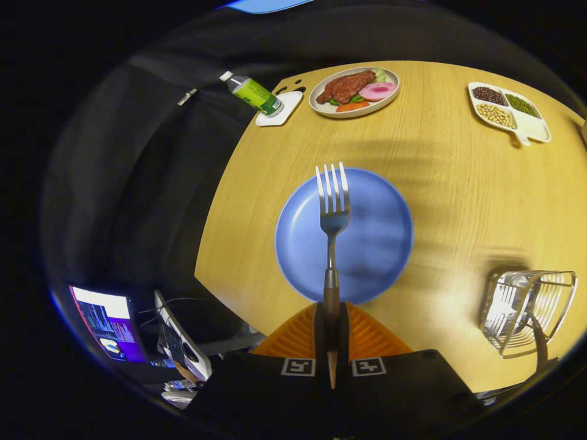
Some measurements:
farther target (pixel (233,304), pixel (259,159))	Pixel (259,159)
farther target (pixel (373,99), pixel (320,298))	Pixel (373,99)
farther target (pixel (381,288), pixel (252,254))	Pixel (252,254)
